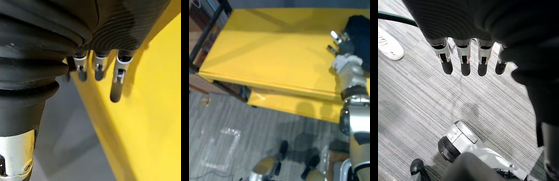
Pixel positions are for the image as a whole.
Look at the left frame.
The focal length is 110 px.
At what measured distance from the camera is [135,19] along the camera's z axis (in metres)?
0.076

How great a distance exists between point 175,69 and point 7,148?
0.149 meters

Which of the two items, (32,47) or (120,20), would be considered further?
(120,20)

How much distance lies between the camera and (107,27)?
0.079 meters

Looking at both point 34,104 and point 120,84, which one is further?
point 120,84

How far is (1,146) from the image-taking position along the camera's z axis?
0.059m

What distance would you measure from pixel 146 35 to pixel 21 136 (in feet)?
0.381

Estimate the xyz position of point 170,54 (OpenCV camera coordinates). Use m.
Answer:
(0.077, -0.034, 0.116)

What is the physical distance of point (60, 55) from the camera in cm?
6.0

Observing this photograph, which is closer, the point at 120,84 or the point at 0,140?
the point at 0,140

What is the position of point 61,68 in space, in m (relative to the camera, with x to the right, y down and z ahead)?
(-0.016, -0.012, 0.062)

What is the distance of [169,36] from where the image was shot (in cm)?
11.3

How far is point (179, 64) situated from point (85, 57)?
10.1 centimetres

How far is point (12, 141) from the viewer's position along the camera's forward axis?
0.061m

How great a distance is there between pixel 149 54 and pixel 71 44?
105 mm

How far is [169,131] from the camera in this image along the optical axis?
13.8 cm

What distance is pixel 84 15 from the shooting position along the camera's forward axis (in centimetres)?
5.3
